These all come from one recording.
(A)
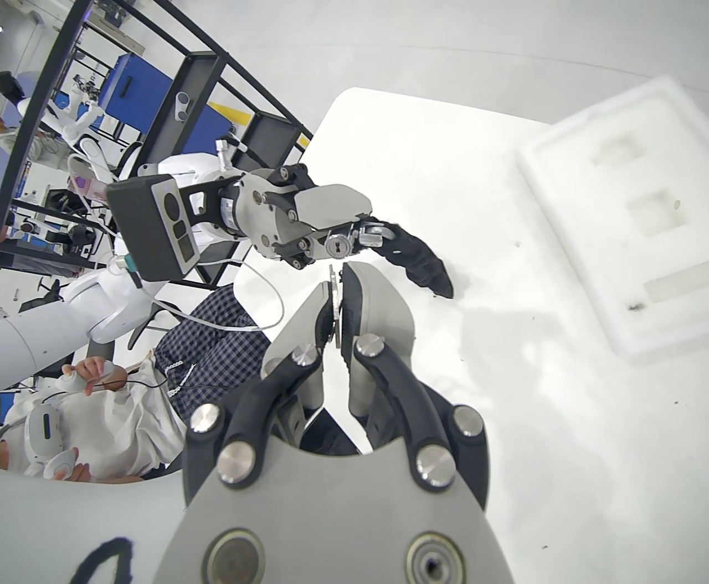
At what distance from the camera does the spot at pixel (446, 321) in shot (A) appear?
about 414 millimeters

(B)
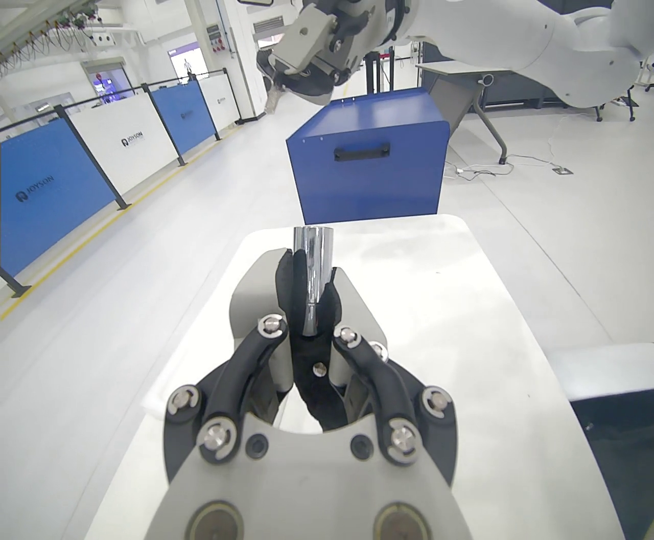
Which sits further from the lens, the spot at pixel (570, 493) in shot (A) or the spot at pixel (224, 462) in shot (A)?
the spot at pixel (570, 493) in shot (A)

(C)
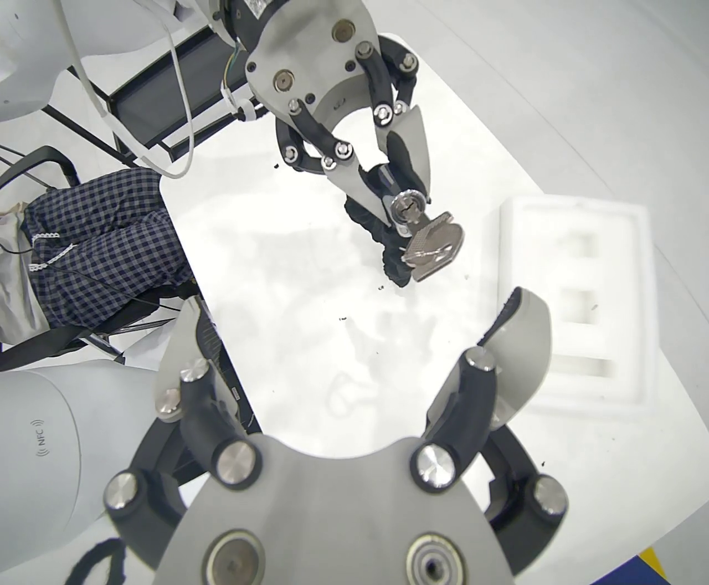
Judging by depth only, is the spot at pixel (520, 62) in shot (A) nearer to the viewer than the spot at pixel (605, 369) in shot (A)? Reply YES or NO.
NO

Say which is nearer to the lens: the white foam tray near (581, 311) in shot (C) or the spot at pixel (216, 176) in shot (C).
the white foam tray near (581, 311) in shot (C)

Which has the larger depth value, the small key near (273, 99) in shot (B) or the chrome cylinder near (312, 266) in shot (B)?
the small key

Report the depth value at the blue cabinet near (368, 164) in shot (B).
about 640 millimeters

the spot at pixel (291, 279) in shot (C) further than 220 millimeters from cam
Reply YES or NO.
YES

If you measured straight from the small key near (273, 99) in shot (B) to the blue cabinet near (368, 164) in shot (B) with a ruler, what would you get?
about 532 millimeters

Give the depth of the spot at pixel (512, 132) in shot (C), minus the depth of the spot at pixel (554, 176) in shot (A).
741 millimeters

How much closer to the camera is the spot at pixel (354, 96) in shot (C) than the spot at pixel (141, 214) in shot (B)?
2552 millimeters

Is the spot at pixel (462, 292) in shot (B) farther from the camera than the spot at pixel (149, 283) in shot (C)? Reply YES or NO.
NO

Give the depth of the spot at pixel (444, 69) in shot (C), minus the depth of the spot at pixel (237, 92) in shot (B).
-3950 millimeters

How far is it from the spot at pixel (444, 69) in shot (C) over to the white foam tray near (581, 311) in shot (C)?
about 1339 millimeters

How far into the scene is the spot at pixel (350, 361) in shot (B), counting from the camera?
about 83 millimeters

